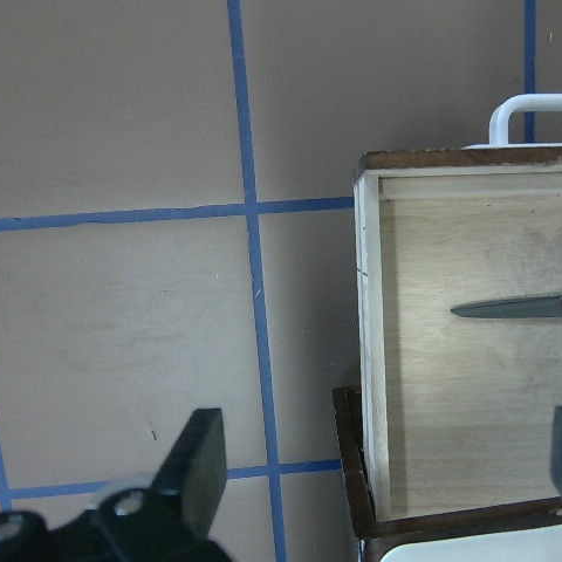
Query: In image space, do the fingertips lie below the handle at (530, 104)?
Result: yes
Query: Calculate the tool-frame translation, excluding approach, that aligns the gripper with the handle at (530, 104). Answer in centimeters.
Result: right 9.1, up 10.5
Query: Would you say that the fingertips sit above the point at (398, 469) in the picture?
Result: yes
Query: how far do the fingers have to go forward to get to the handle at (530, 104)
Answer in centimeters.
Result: 18.9
